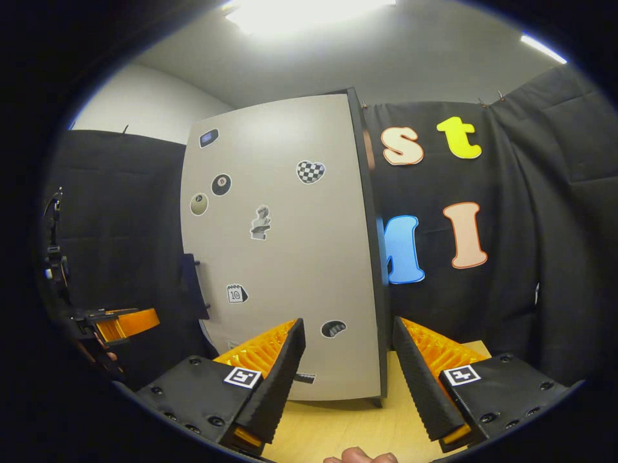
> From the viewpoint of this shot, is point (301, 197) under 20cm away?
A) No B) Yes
A
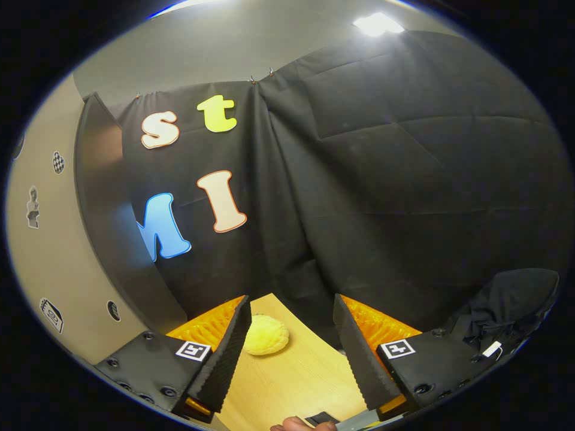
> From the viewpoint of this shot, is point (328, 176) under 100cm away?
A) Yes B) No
A
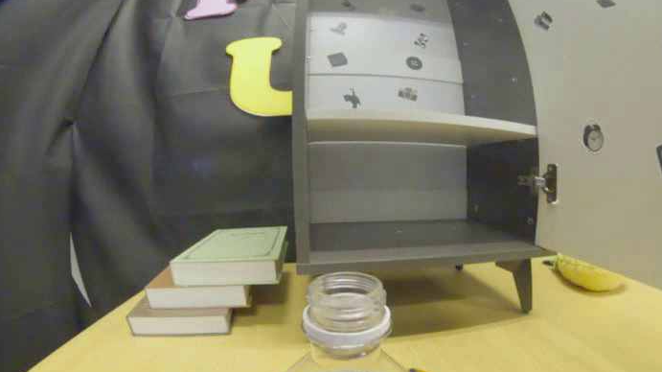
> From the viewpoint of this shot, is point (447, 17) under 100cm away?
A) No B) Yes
B
